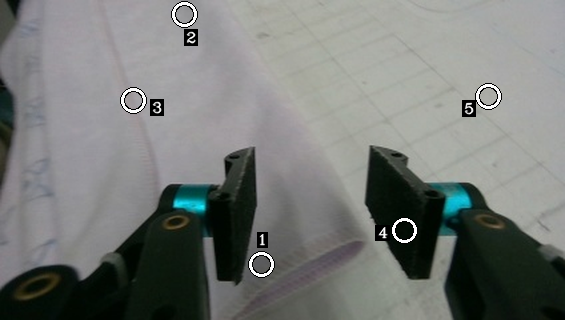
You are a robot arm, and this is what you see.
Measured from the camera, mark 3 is 18.3 centimeters away.
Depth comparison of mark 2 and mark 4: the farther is mark 2.
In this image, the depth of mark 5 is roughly 16.1 centimeters.
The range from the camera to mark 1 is 10.1 centimeters.
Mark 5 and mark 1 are 15.5 centimeters apart.
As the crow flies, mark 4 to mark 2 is 23.0 centimeters.
